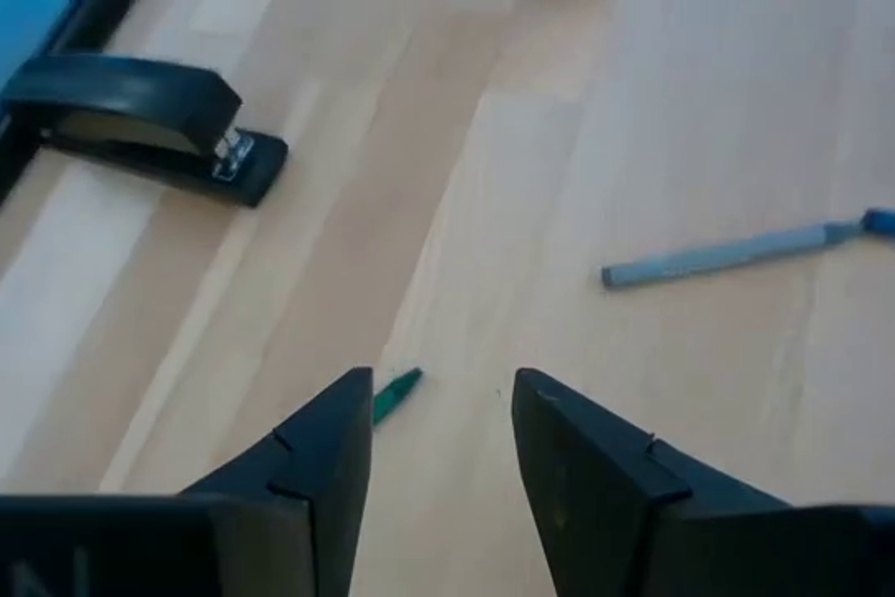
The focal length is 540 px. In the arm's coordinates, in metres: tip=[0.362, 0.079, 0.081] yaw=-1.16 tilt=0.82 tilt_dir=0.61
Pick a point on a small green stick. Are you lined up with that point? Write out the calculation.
Small green stick: pixel (396, 395)
Going straight down, the gripper lands at: (482, 467)
Offset right in the picture ≈ -0.030 m
Offset up in the picture ≈ 0.027 m
Picture right, in the arm's axes = (cos(yaw), sin(yaw)) = (cos(-1.16), sin(-1.16)) = (0.399, -0.917)
Picture up, in the arm's axes = (-sin(yaw), cos(yaw)) = (0.917, 0.399)
Move = offset right * picture right + offset up * picture up = -0.030 * (0.399, -0.917) + 0.027 * (0.917, 0.399) = (0.013, 0.038) m
New position = tip + move = (0.362, 0.079) + (0.013, 0.038) = (0.375, 0.117) m
Distance to move = sqrt(0.013^2 + 0.038^2) = 0.040 m
Lined up (within 0.02 m)? 0.040 >= 0.02, so no
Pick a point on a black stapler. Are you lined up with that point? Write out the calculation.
Black stapler: pixel (138, 121)
Going straight down, the gripper lands at: (482, 467)
Offset right in the picture ≈ -0.128 m
Offset up in the picture ≈ 0.133 m
Picture right, in the arm's axes = (cos(yaw), sin(yaw)) = (cos(-1.16), sin(-1.16)) = (0.399, -0.917)
Picture up, in the arm's axes = (-sin(yaw), cos(yaw)) = (0.917, 0.399)
Move = offset right * picture right + offset up * picture up = -0.128 * (0.399, -0.917) + 0.133 * (0.917, 0.399) = (0.071, 0.170) m
New position = tip + move = (0.362, 0.079) + (0.071, 0.170) = (0.433, 0.249) m
Distance to move = sqrt(0.071^2 + 0.170^2) = 0.184 m
Lined up (within 0.02 m)? 0.184 >= 0.02, so no
